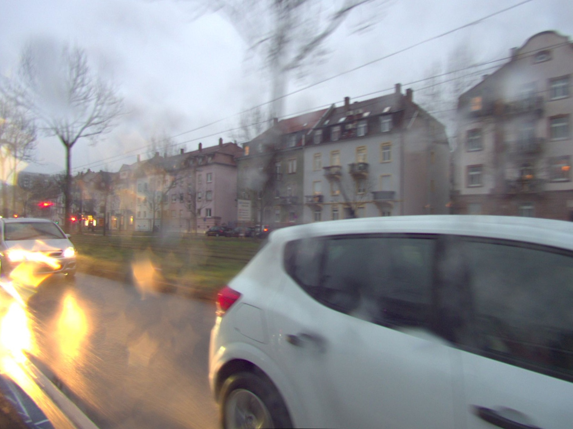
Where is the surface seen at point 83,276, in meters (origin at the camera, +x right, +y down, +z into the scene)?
(-5.53, 1.65, 9.92)

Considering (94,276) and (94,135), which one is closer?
(94,276)

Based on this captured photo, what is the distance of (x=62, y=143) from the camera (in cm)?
1634

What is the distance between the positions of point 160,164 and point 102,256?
19.7 m

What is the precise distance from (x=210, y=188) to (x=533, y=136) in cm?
4770

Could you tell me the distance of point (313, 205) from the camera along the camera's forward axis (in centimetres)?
4729

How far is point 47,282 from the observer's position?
375 inches

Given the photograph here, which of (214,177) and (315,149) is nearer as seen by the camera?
(315,149)

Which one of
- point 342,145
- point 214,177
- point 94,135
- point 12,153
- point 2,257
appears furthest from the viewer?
point 214,177

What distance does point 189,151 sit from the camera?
113 feet

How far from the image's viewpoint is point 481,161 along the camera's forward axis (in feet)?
110

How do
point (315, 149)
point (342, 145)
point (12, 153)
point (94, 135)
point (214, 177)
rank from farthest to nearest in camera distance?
point (214, 177) → point (315, 149) → point (342, 145) → point (12, 153) → point (94, 135)

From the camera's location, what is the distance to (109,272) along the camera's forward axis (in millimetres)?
9912

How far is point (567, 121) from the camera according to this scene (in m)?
29.1

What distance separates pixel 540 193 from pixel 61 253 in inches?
1328

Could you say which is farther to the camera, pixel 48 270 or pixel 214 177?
pixel 214 177

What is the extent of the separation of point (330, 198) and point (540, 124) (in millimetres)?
23018

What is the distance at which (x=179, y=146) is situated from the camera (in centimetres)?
3438

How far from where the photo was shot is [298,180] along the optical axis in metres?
49.4

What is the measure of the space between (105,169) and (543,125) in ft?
149

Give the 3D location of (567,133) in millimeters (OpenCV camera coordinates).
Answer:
(23351, -6533, 28995)

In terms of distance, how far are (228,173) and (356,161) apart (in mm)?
28712

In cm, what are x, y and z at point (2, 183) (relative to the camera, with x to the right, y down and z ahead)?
(-1943, -209, 2505)
